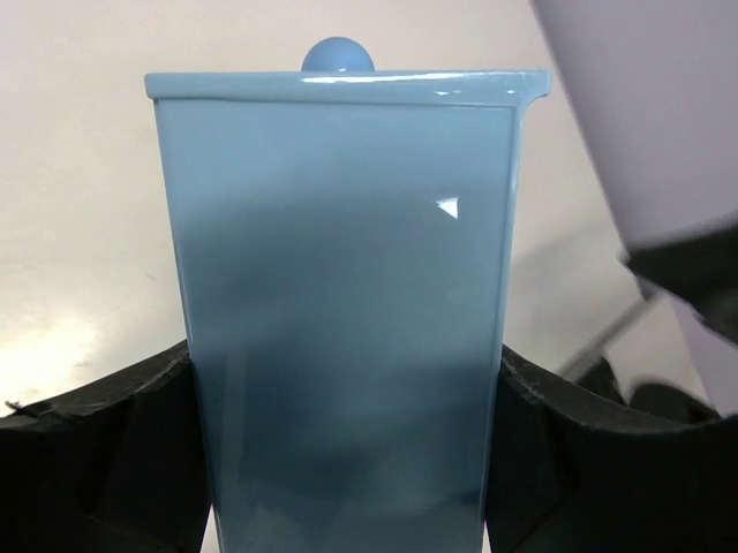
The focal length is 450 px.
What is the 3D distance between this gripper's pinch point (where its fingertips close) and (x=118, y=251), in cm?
26.6

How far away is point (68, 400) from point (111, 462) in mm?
16

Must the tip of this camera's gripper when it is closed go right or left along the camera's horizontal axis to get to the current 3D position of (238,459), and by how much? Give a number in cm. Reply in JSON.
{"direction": "left", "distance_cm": 2.5}

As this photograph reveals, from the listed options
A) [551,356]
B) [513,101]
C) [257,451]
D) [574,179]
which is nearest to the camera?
[513,101]

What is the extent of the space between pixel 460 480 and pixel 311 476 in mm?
36

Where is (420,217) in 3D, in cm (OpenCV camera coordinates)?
(1.0, -1.2, 8.8)

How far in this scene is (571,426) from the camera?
0.220 feet

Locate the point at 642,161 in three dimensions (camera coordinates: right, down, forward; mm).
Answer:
(396, -172, 648)

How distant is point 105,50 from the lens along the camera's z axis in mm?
352

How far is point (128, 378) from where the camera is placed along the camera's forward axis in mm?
94

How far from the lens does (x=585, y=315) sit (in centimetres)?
59.2

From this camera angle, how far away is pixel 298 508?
0.11 m

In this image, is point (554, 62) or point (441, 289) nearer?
point (441, 289)

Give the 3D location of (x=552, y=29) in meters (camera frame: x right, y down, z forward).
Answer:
(0.266, -0.364, 0.649)

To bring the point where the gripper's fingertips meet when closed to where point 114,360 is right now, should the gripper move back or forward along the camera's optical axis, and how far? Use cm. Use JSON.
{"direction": "forward", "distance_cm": 17.9}

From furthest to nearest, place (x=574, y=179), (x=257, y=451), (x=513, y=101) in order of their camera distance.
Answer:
(x=574, y=179)
(x=257, y=451)
(x=513, y=101)

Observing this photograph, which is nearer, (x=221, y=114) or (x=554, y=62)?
(x=221, y=114)

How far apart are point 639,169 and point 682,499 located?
2.396ft

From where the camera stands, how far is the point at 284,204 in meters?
0.09

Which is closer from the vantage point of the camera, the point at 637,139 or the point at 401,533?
the point at 401,533

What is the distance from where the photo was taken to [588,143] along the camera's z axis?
0.70m

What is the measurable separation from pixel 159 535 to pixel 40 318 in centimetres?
28.6

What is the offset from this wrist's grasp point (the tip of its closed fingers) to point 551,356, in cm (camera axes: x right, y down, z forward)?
(22.9, 7.6, 40.2)

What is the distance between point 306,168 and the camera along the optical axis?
0.09m

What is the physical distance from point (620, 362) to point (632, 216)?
0.762 feet

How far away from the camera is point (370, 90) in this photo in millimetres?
82
